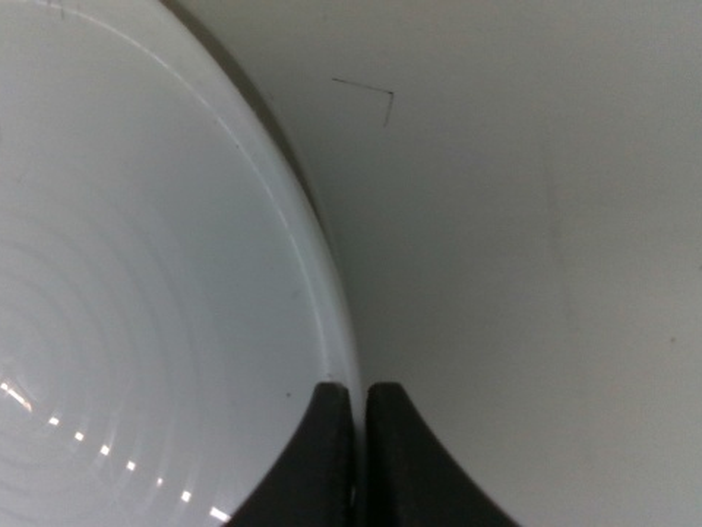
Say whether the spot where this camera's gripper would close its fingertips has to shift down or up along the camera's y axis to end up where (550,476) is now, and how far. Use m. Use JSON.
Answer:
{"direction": "down", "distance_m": 0.019}

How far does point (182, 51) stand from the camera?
16.1cm

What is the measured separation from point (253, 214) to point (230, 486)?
57 millimetres

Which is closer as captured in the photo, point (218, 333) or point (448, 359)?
point (218, 333)

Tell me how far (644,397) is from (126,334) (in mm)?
114

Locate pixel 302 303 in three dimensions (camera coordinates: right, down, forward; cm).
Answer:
(-1.0, 0.8, 13.1)

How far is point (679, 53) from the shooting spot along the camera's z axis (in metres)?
0.14

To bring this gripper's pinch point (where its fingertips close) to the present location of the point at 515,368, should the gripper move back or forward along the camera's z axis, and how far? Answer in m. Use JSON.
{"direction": "forward", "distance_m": 0.039}

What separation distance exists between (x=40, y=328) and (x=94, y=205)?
30 mm

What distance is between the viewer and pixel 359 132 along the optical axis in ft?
0.52

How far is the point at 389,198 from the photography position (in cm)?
15.9

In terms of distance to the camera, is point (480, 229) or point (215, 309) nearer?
point (215, 309)

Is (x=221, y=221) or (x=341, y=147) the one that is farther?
(x=341, y=147)

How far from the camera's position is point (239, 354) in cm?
13.3

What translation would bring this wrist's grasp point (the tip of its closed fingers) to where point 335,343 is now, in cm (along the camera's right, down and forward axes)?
(-0.5, -1.2, 4.0)

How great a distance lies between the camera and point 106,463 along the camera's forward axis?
14.2cm

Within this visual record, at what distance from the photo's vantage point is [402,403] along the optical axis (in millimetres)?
108

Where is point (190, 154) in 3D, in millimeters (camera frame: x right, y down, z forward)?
(-31, -21, 129)

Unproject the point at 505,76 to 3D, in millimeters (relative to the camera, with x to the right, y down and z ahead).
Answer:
(34, -41, 148)

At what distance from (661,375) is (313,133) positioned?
0.316 ft

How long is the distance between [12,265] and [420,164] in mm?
93

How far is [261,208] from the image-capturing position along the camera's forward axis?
0.13m

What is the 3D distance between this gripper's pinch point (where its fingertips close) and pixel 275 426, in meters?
0.02

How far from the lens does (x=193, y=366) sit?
13.5cm
